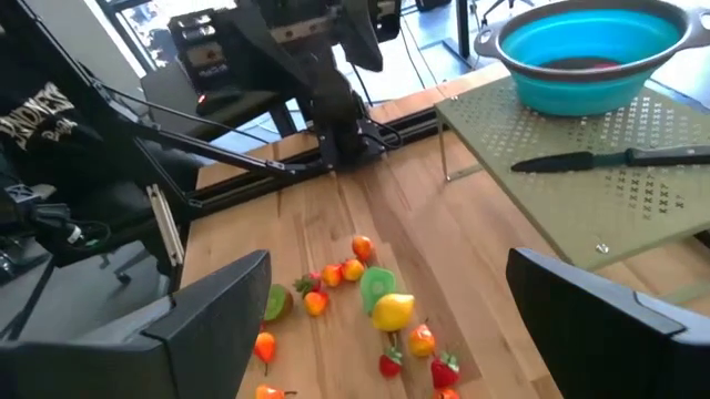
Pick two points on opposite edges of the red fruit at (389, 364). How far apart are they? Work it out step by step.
Actual size ≈ 3.3 cm
Endpoints: (381, 373), (400, 353)
Size in pixels = √((400 − 381)² + (373 − 353)²) = 28 px
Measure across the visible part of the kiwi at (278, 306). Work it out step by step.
Actual size ≈ 4.6 cm
Endpoints: (276, 320), (283, 287)
Size in pixels = √((283 − 276)² + (320 − 287)²) = 34 px
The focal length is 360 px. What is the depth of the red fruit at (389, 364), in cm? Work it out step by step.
Depth = focal length × actual size ÷ size in pixels = 360 × 3.3 ÷ 28 = 42.4 cm
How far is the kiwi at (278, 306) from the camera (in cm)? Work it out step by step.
Depth = focal length × actual size ÷ size in pixels = 360 × 4.6 ÷ 34 = 48.7 cm
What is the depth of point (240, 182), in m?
0.760
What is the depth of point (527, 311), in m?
0.096
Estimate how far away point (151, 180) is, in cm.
64.6
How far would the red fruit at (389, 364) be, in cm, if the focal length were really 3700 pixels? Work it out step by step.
Depth = focal length × actual size ÷ size in pixels = 3700 × 3.3 ÷ 28 = 436.1 cm
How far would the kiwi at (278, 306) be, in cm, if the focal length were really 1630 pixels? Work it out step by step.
Depth = focal length × actual size ÷ size in pixels = 1630 × 4.6 ÷ 34 = 220.5 cm
